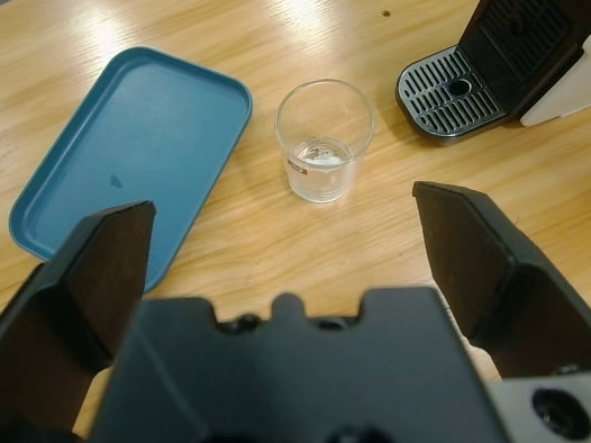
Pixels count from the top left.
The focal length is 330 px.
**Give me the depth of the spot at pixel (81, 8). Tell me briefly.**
Somewhere near 39.2 centimetres.

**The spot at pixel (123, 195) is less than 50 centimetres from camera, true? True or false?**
true

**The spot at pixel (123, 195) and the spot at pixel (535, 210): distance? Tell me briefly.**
About 38.1 centimetres apart.

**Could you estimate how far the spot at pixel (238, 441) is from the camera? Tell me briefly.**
About 4.0 centimetres.

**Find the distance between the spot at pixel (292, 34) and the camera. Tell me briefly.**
Depth: 36.6 centimetres.

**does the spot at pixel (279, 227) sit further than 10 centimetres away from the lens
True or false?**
true

